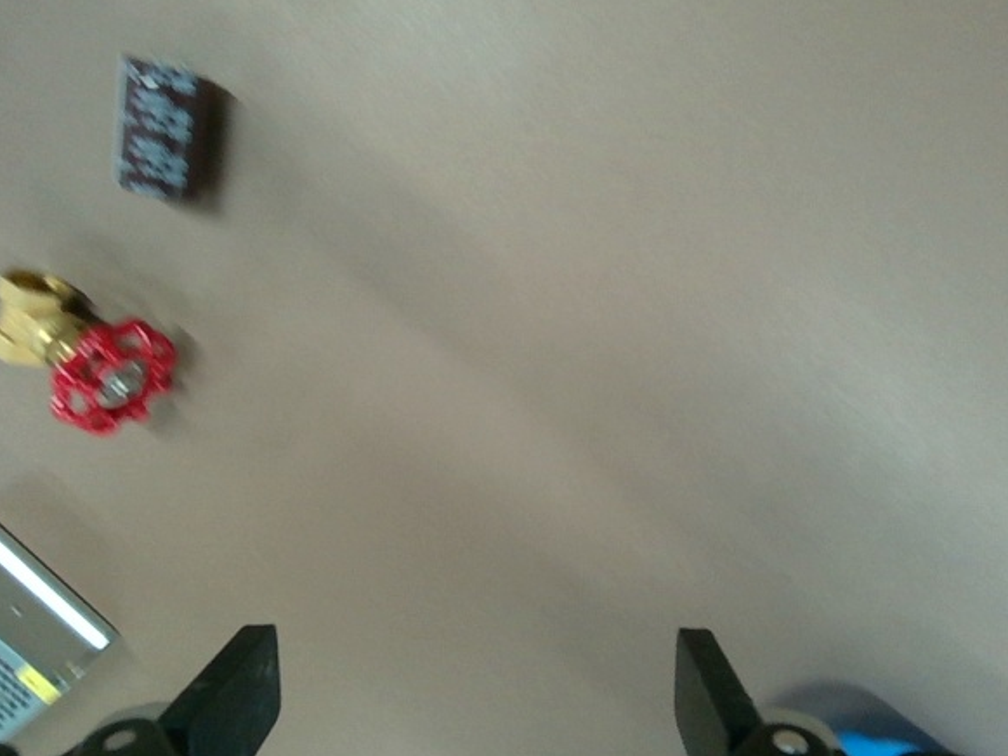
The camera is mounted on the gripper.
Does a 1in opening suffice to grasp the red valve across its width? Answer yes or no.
no
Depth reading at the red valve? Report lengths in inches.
The camera is 10.3in from the red valve.
